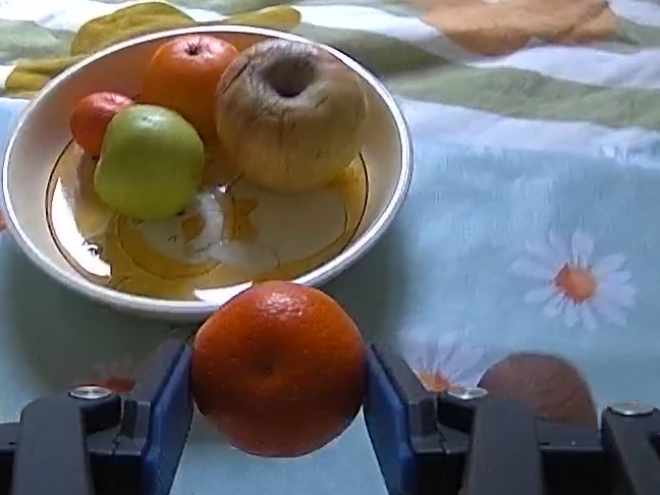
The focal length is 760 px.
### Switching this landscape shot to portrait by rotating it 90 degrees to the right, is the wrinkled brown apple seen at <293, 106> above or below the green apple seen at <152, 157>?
below

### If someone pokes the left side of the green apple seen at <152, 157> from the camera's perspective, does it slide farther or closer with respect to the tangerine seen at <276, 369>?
closer

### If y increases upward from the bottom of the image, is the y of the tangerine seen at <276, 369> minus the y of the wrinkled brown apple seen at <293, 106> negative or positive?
negative

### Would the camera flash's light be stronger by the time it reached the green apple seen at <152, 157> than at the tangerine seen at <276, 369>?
no

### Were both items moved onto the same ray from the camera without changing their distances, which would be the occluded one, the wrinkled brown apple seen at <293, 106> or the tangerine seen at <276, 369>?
the wrinkled brown apple

